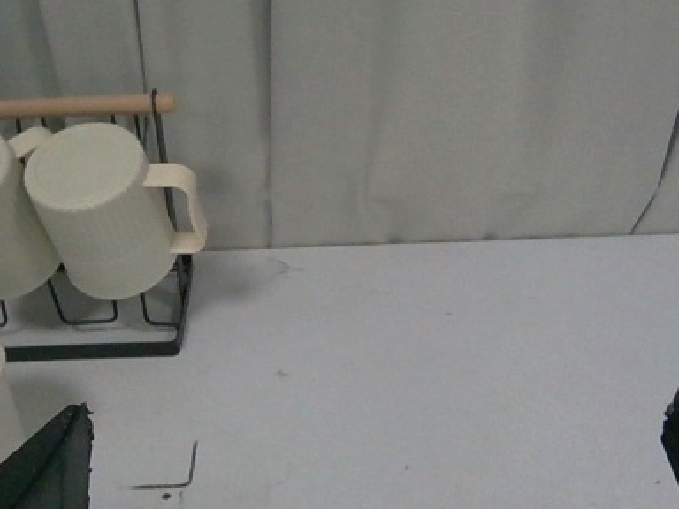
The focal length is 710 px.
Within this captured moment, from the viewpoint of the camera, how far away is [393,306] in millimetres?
576

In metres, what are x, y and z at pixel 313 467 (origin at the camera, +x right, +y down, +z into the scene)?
(-0.016, 0.129, 0.428)

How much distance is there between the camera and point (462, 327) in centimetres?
55.5

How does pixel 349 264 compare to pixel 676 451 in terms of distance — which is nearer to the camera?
pixel 676 451

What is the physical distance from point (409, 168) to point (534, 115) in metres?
0.110

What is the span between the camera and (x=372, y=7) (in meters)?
0.516

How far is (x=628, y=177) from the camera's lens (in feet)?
2.059

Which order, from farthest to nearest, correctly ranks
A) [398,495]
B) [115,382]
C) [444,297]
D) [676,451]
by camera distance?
[444,297] > [115,382] > [398,495] > [676,451]

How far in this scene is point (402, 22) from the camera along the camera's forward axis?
0.527 m

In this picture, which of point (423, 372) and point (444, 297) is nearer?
point (423, 372)

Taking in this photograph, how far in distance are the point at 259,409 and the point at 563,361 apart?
0.733 feet

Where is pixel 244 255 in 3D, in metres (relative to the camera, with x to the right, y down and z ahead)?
(-0.087, 0.001, 0.642)

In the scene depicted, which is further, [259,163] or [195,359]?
[259,163]

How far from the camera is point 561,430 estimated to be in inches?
18.20

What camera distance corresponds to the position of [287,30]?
0.518 meters

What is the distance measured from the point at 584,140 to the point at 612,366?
7.69 inches

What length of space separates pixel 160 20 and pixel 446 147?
253mm

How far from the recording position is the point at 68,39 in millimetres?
503

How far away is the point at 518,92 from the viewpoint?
573 mm

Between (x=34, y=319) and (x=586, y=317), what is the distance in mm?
435

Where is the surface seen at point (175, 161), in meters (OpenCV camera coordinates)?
(-0.137, -0.078, 0.580)

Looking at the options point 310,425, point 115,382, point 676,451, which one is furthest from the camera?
point 115,382

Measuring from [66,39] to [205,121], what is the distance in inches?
4.75
